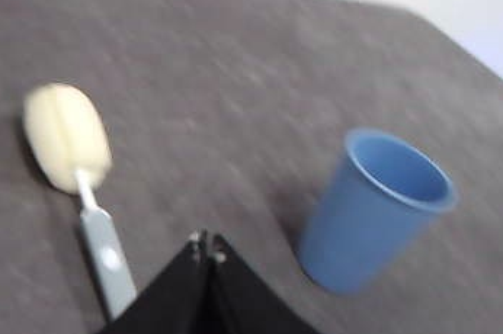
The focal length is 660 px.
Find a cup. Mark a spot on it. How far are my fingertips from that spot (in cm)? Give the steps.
Where the fingertips would meet: pixel (206, 257), depth: about 13.3 cm
Cup: pixel (385, 192), depth: about 43.7 cm
Forward = object depth - fingertip depth = 43.7 - 13.3 = 30.4 cm
Right of the fingertips: about 11.8 cm
Down from the fingertips: about 1.8 cm
Distance = sqrt(forward^2 + right^2 + down^2) = sqrt(30.4^2 + 11.8^2 + 1.8^2) = 32.7 cm
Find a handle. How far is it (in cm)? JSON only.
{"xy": [106, 254], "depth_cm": 41.4}
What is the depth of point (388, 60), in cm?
96.1
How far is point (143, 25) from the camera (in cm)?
74.0
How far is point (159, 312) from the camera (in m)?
0.097
